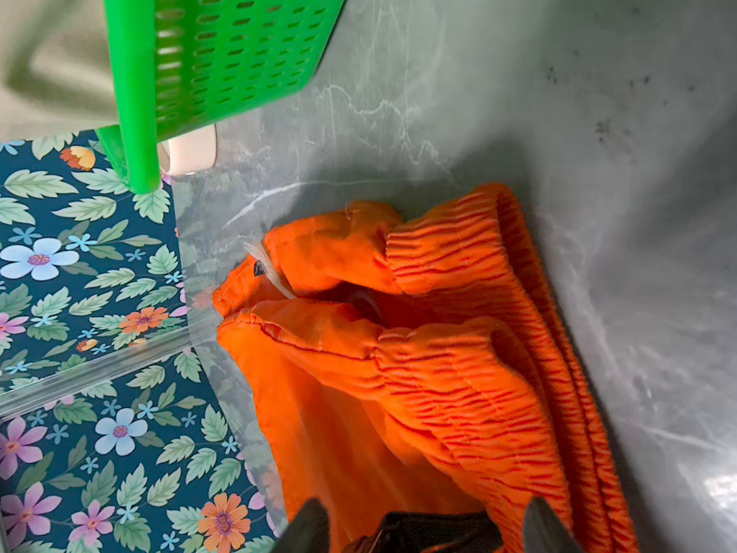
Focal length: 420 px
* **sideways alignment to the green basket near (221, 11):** 0.059 metres to the left
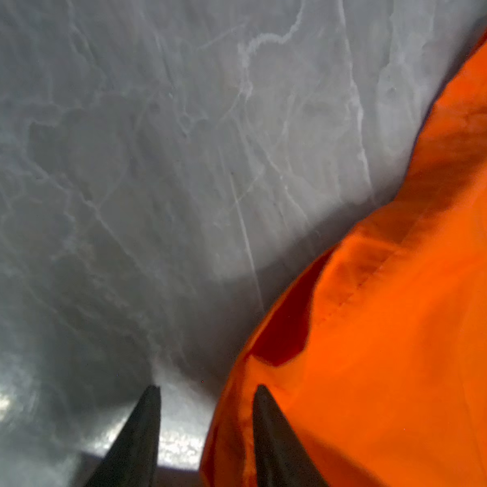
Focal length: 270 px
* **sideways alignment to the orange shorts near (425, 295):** 0.117 metres to the right
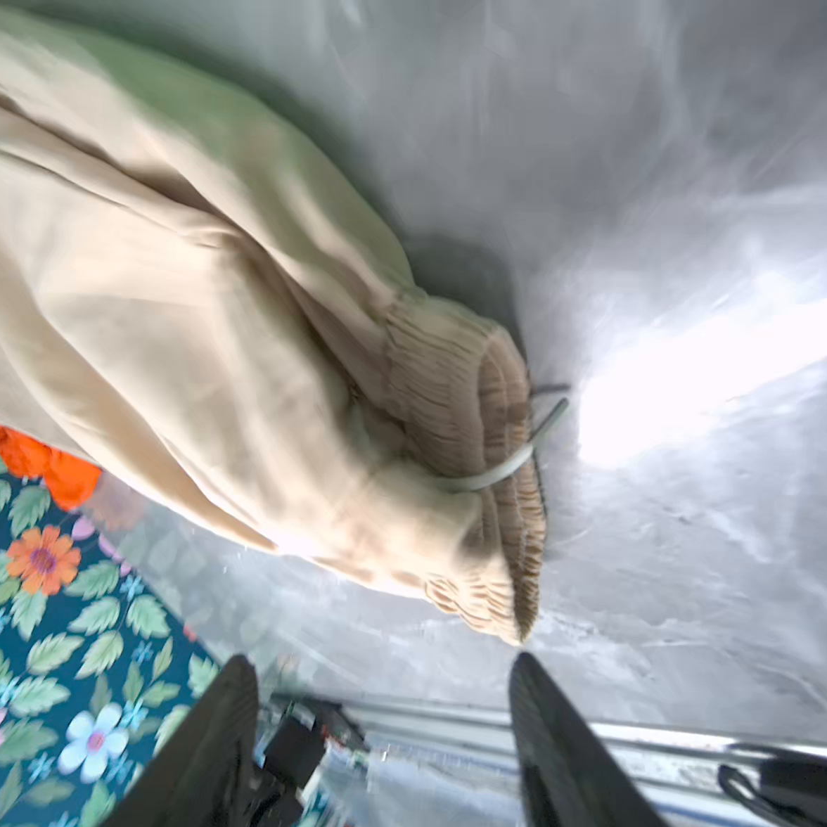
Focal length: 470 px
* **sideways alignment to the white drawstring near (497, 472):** 0.043 metres to the right
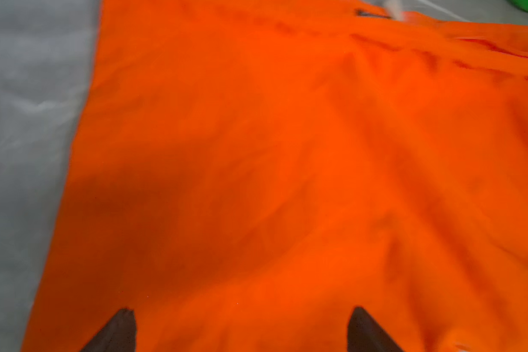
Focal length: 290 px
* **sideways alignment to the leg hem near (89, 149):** 0.101 metres to the left
